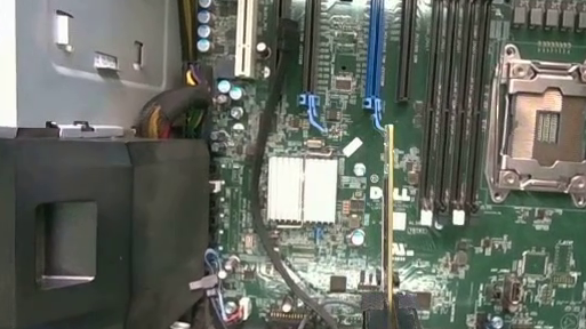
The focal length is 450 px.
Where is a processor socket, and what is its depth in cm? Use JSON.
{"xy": [548, 104], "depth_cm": 29.0}
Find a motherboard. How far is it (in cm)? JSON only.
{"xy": [513, 27], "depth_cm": 28.8}
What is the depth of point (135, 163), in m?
0.18
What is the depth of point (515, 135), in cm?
29.2
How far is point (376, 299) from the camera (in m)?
0.15
